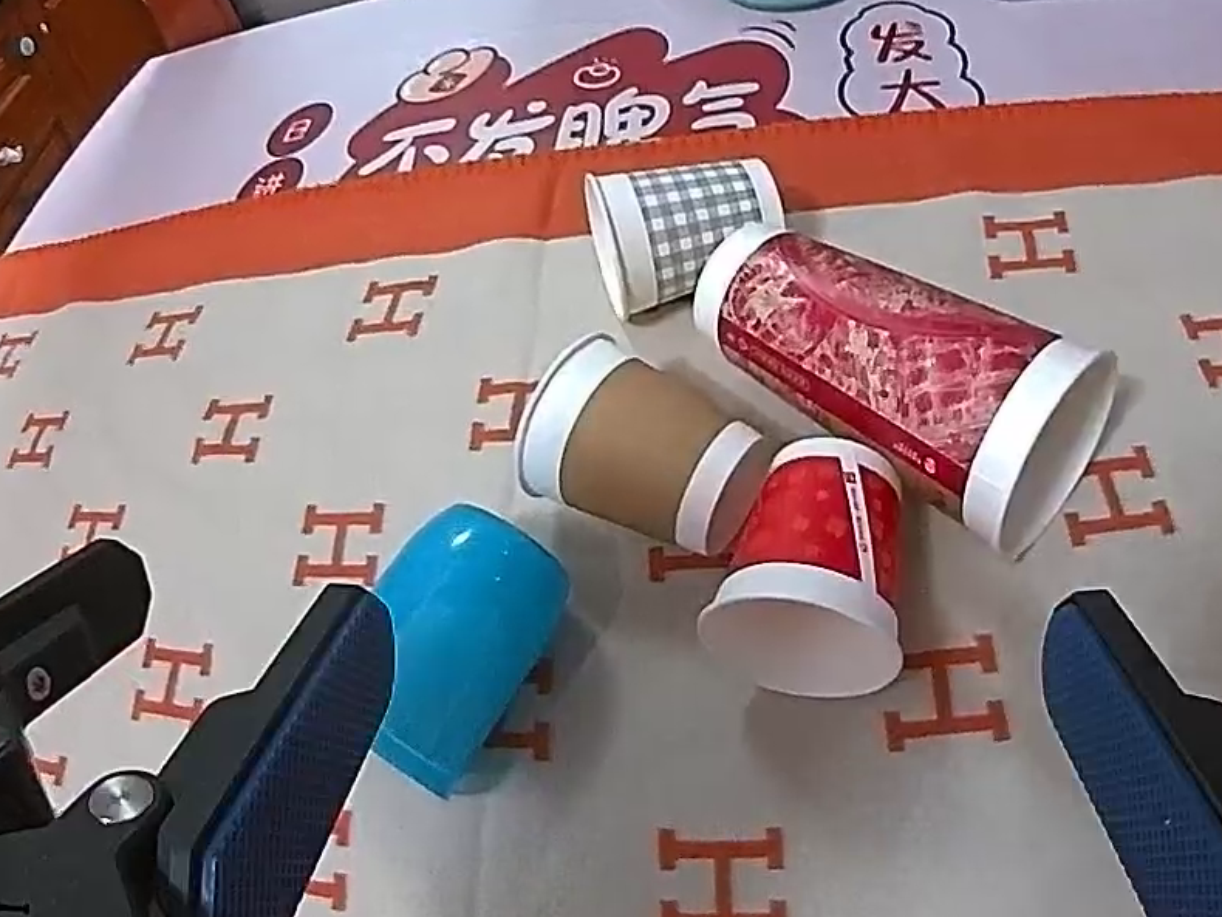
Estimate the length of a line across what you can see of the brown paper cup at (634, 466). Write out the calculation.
Actual size ≈ 6.4 cm
Edge pixels: (609, 520), (677, 377)
Size in the image = √((677 − 609)² + (520 − 377)²) = 158 px
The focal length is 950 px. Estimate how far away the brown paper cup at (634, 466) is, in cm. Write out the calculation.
Depth = focal length × actual size / size in the image = 950 × 6.4 / 158 = 38.5 cm
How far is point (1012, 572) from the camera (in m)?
0.371
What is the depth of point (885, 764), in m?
0.330
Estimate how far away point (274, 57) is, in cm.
77.9
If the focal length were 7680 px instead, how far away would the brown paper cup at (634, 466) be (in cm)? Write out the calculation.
Depth = focal length × actual size / size in the image = 7680 × 6.4 / 158 = 311.1 cm
